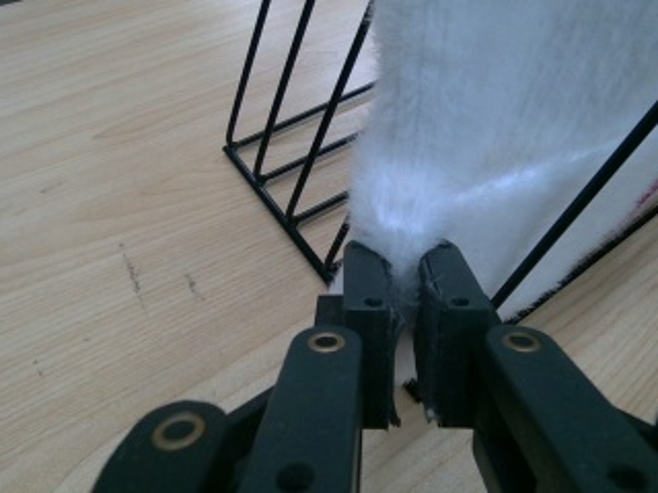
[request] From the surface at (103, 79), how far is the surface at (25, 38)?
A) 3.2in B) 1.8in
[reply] A) 3.2in
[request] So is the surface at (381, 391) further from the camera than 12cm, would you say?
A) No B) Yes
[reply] A) No
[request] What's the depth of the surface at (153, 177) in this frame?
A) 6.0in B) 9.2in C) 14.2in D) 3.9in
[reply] B) 9.2in
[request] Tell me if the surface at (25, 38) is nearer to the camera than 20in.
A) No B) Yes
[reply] B) Yes
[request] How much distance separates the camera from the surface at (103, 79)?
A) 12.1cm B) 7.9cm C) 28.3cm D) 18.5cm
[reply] C) 28.3cm
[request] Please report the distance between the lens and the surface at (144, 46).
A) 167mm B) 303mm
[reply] B) 303mm
